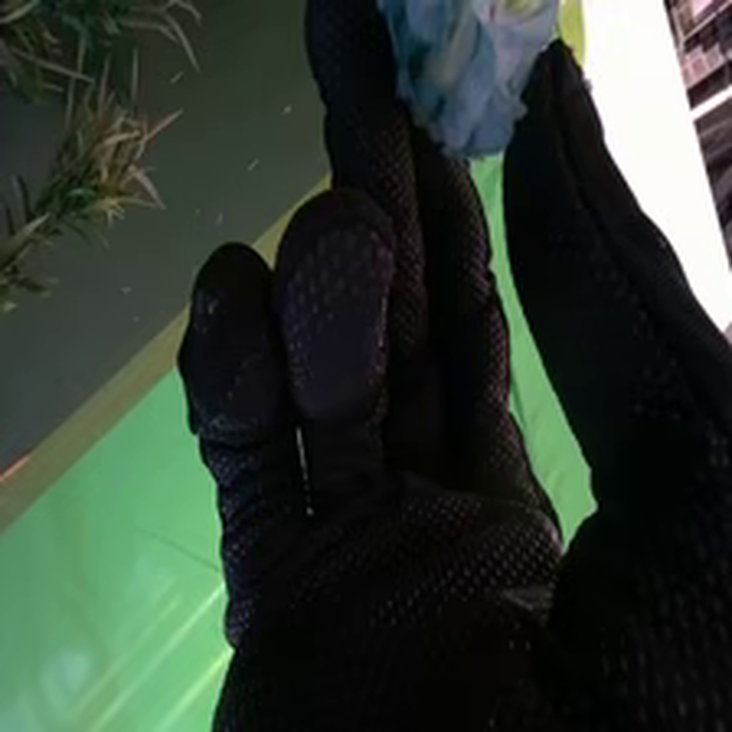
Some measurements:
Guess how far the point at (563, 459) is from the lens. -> 38.8 inches.
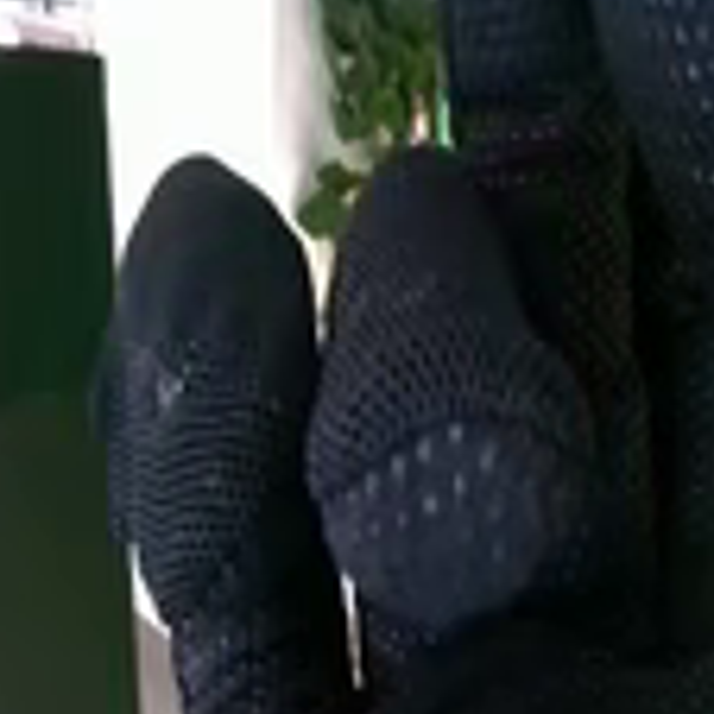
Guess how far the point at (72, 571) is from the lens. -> 25.6 inches.
